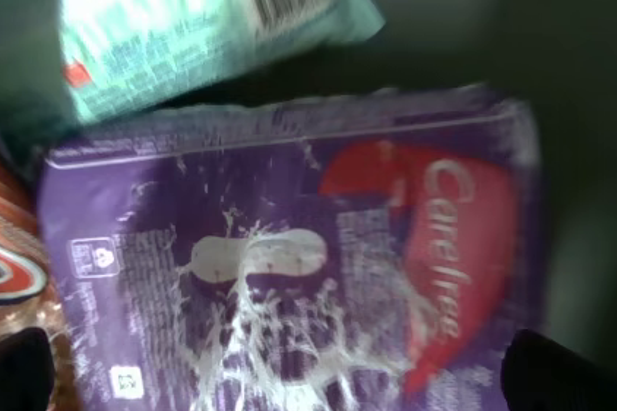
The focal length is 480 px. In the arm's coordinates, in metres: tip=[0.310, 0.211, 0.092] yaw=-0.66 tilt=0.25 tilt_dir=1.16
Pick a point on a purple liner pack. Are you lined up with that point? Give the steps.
Purple liner pack: pixel (294, 240)
Where the gripper would land: (275, 311)
Offset right in the picture ~ 0.004 m
Offset up in the picture ~ 0.017 m
Picture right, in the arm's axes = (cos(yaw), sin(yaw)) = (cos(-0.66), sin(-0.66)) = (0.790, -0.613)
Picture up, in the arm's axes = (-sin(yaw), cos(yaw)) = (0.613, 0.790)
Move = offset right * picture right + offset up * picture up = 0.004 * (0.790, -0.613) + 0.017 * (0.613, 0.790) = (0.014, 0.011) m
Target = tip + move = (0.310, 0.211) + (0.014, 0.011) = (0.324, 0.222) m
Distance to move = sqrt(0.014**2 + 0.011**2) = 0.018 m
Lined up (within 0.02 m)? 0.018 < 0.02, so yes
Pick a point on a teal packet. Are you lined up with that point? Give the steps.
Teal packet: pixel (119, 13)
Where the gripper would land: (275, 311)
Offset right in the picture ~ -0.040 m
Offset up in the picture ~ 0.070 m
Picture right, in the arm's axes = (cos(yaw), sin(yaw)) = (cos(-0.66), sin(-0.66)) = (0.790, -0.613)
Picture up, in the arm's axes = (-sin(yaw), cos(yaw)) = (0.613, 0.790)
Move = offset right * picture right + offset up * picture up = -0.040 * (0.790, -0.613) + 0.070 * (0.613, 0.790) = (0.011, 0.080) m
Target = tip + move = (0.310, 0.211) + (0.011, 0.080) = (0.321, 0.291) m
Distance to move = sqrt(0.011**2 + 0.080**2) = 0.081 m
Lined up (within 0.02 m)? 0.081 >= 0.02, so no
